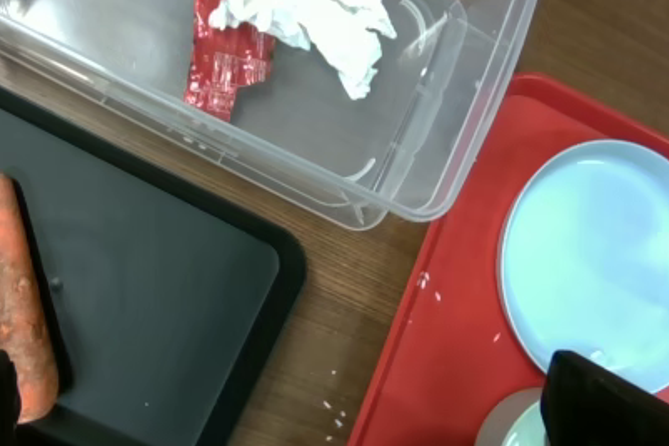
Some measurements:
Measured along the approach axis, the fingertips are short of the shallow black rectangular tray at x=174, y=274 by 221 millimetres.
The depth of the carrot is 308 millimetres.
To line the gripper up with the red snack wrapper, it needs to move 33 millimetres to the left.
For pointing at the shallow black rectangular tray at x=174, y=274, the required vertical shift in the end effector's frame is down.
